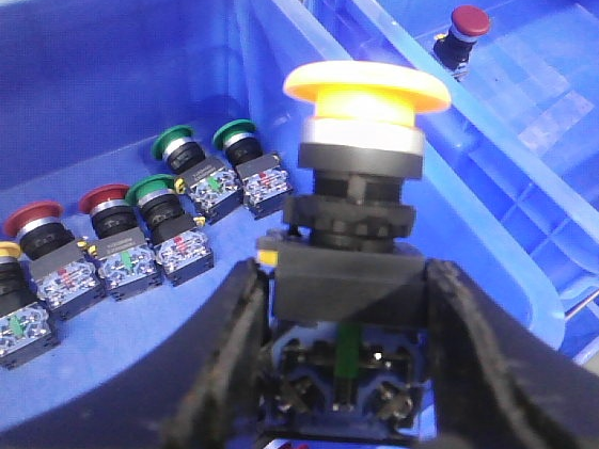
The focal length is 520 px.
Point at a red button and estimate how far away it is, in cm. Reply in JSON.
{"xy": [471, 20], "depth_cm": 45.5}
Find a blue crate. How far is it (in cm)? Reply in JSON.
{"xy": [563, 121], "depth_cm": 56.0}
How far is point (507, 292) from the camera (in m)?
0.26
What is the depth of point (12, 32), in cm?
31.1
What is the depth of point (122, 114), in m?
0.41
